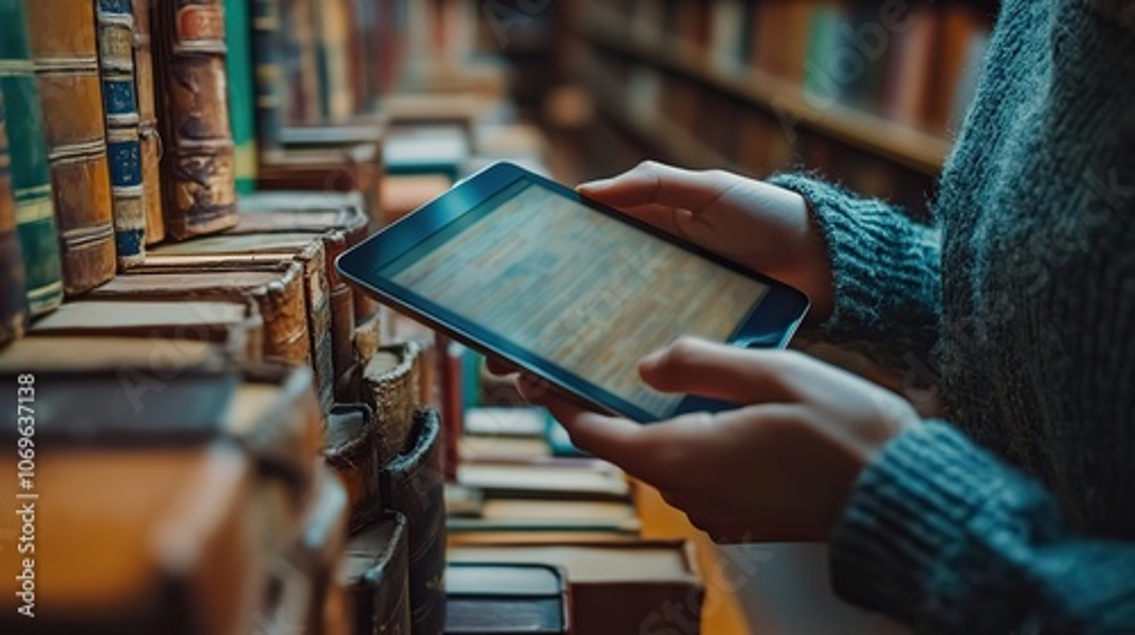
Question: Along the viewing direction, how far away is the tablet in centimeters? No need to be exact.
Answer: ~73 centimeters

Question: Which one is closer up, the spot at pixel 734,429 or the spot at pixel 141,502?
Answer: the spot at pixel 141,502

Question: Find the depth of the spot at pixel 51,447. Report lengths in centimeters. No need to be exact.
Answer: ~54 centimeters

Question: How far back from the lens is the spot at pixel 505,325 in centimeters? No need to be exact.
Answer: ~70 centimeters

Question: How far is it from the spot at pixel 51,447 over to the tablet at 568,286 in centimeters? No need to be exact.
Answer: ~26 centimeters

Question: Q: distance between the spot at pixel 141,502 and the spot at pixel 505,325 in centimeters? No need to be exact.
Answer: ~21 centimeters

